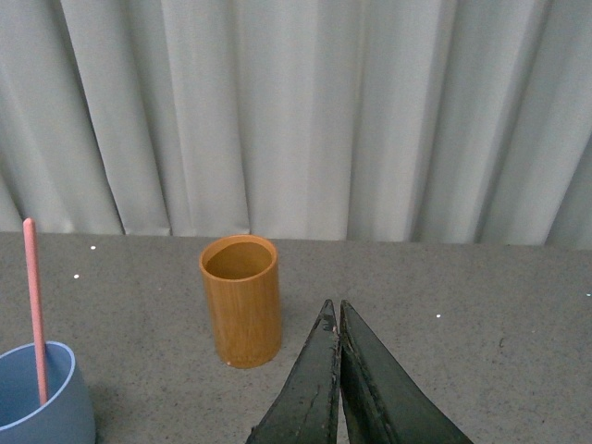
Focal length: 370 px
Prompt: How far away does the holder at <242, 300> sit from the point where this was shot? Give it in mm.
Response: 360 millimetres

Prompt: Give me the depth of the chopstick at <34, 310>. Give it in mm.
Response: 270 millimetres

Prompt: In the actual world, the surface at <320, 37> is how far from the chopstick at <34, 310>? Give it in mm.
Response: 437 millimetres

Prompt: does the surface at <399, 310> sit closer to the lens than the cup at <43, 407> does
(yes/no)
Response: no

Prompt: I want to know how far the surface at <320, 37> is from the camera. Give it in mm.
Response: 480 millimetres

Prompt: What's the z-distance of the surface at <122, 227> from the camera? Give it in mm.
Response: 659 millimetres

Prompt: Does the surface at <262, 319> lie farther from the camera than the surface at <567, 277>? (yes/no)
Response: no

Prompt: Check whether the distance from the camera to the surface at <90, 390> exceeds 600 millimetres. (yes/no)
Response: no

